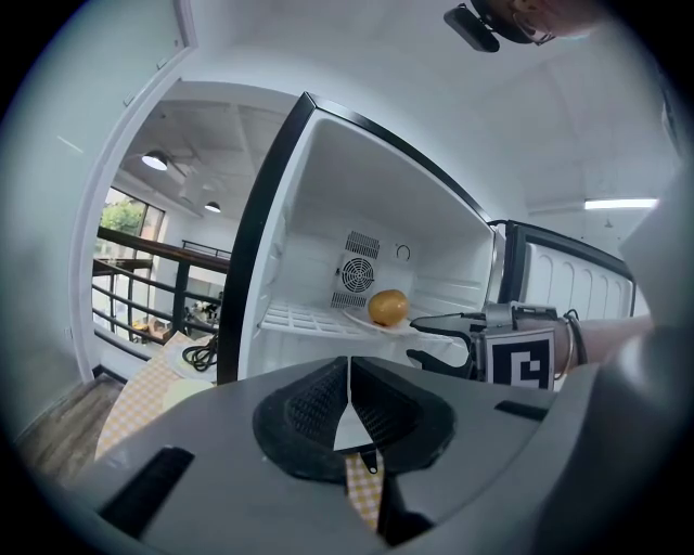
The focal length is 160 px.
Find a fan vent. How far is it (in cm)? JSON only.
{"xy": [358, 272], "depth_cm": 39.1}
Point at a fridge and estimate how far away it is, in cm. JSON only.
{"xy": [350, 215], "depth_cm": 36.3}
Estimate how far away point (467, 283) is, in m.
0.30
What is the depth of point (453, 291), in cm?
32.9
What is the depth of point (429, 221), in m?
0.31
